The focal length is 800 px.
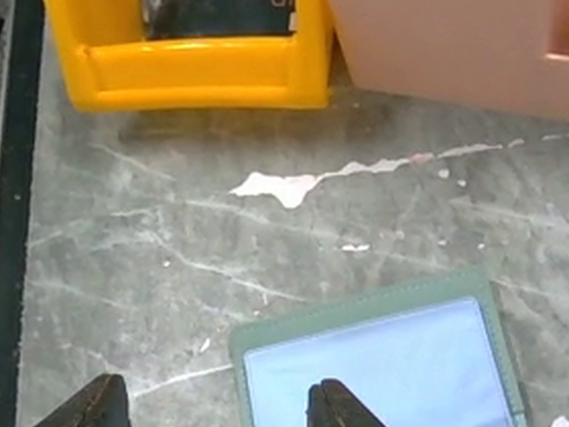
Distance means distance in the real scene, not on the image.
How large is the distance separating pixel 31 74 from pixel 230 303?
18.0 centimetres

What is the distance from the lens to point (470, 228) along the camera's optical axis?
32.4 cm

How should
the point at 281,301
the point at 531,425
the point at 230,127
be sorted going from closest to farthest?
1. the point at 531,425
2. the point at 281,301
3. the point at 230,127

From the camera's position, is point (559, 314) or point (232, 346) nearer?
point (559, 314)

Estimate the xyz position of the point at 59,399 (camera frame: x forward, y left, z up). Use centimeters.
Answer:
(33.6, 9.7, -8.0)

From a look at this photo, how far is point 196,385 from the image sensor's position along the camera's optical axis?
0.324m

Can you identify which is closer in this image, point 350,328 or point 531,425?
point 531,425

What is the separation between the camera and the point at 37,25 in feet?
1.435

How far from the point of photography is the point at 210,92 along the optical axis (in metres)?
0.343

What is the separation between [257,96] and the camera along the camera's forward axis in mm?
337

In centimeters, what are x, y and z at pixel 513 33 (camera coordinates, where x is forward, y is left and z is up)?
(29.3, -8.0, 6.3)

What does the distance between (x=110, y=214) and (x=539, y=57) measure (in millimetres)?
195

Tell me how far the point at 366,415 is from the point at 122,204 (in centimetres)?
27.0

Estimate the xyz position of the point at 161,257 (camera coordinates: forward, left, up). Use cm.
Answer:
(35.3, 5.5, -2.0)

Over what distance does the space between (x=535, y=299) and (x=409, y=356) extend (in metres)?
0.053

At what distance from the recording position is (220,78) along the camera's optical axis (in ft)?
1.113

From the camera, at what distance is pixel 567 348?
29.4 centimetres

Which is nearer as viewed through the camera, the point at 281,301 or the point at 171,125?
the point at 281,301

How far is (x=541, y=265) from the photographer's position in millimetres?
310

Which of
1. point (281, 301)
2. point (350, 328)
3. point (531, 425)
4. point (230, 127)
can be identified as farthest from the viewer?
point (230, 127)

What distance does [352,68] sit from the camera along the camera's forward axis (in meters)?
0.352

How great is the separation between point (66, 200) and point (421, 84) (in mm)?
172

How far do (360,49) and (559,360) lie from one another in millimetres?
145
